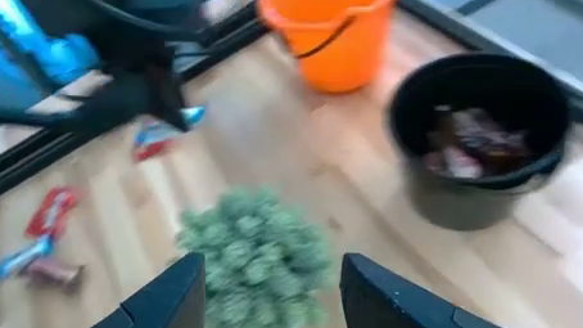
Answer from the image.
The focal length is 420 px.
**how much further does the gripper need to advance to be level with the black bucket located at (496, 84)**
Moving straight along its axis, the tool tip reaches the level of the black bucket located at (496, 84) after 314 millimetres.

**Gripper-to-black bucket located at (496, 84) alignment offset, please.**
Aligning the claw with the black bucket located at (496, 84) in the gripper's frame takes 228 millimetres to the right and 25 millimetres up.

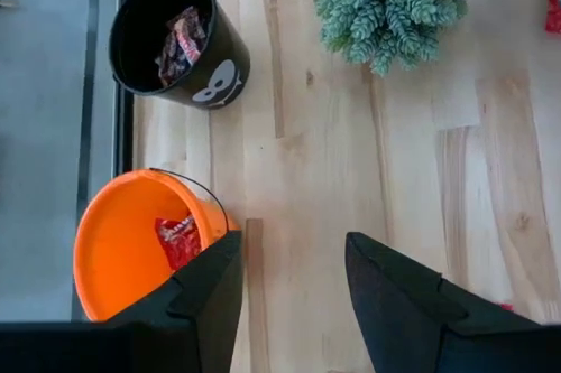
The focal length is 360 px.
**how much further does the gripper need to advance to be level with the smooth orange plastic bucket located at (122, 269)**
Moving straight along its axis, the tool tip reaches the level of the smooth orange plastic bucket located at (122, 269) after 252 millimetres.

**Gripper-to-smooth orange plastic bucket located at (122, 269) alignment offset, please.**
Aligning the claw with the smooth orange plastic bucket located at (122, 269) in the gripper's frame takes 167 millimetres to the left and 173 millimetres down.

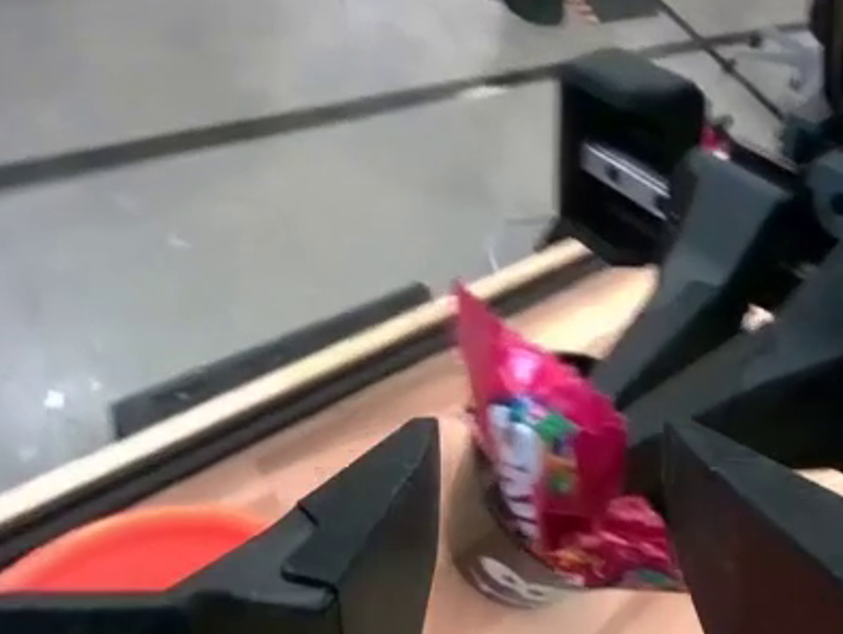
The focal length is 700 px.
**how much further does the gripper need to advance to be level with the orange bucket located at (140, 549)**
Moving straight along its axis, the tool tip reaches the level of the orange bucket located at (140, 549) after 144 millimetres.

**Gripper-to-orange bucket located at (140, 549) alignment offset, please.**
Aligning the claw with the orange bucket located at (140, 549) in the gripper's frame takes 159 millimetres to the left and 131 millimetres down.

